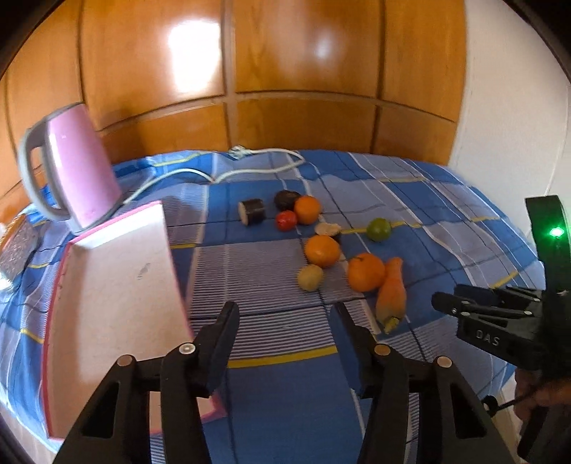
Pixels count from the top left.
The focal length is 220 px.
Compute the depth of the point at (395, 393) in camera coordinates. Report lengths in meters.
Somewhere near 0.051 m.
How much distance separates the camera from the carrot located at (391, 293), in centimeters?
It's about 18.1 cm away.
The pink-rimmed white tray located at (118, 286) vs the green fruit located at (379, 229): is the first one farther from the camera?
No
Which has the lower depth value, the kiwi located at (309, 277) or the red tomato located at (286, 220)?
It's the kiwi.
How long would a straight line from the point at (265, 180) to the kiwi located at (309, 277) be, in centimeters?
roughly 24.0 cm
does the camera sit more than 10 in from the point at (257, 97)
Yes
